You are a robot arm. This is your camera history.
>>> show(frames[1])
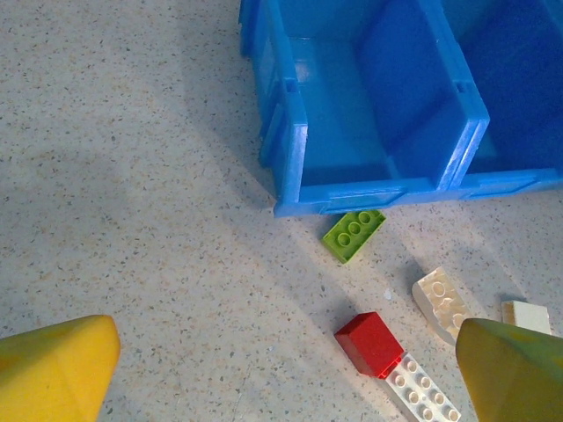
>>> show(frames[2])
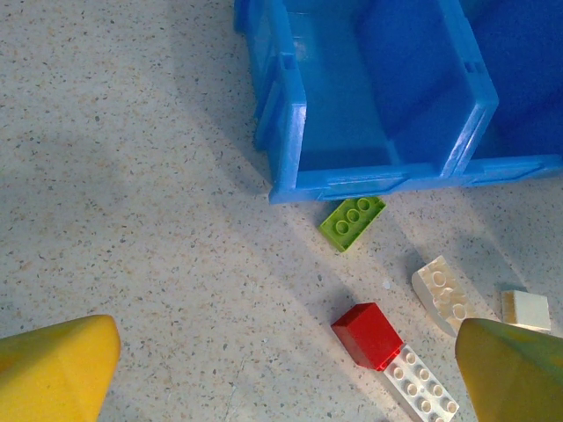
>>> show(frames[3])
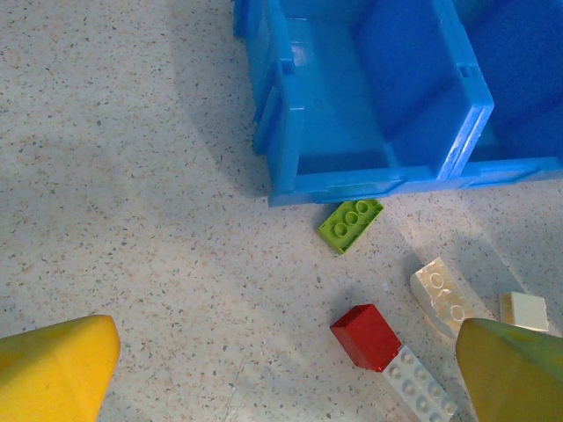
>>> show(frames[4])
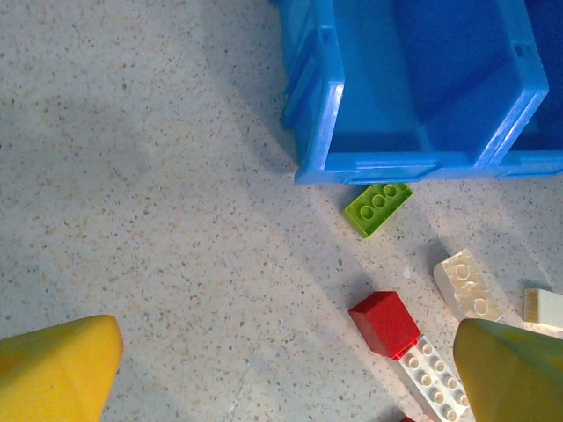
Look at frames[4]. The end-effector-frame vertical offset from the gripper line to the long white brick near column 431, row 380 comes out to 16.4cm down.
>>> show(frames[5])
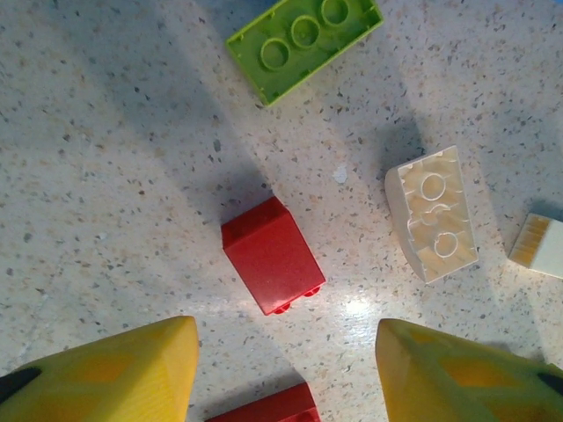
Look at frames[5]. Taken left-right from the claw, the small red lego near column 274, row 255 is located 0.5cm to the left.
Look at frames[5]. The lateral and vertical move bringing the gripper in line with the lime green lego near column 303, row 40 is 0.7cm to the right and 7.2cm up.
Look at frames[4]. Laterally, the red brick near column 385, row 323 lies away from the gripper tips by 7.4cm to the right.
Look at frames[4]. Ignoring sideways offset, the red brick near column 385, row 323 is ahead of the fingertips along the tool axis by 12.2cm.
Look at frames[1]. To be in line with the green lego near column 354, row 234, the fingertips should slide 6.2cm to the right.
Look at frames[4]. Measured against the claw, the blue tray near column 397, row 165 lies right.
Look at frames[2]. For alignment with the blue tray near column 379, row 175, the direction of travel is right.
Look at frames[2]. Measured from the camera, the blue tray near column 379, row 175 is 27.6cm away.
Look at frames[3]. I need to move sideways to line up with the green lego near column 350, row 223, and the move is 5.7cm to the right.
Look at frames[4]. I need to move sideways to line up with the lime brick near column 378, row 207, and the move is 8.0cm to the right.
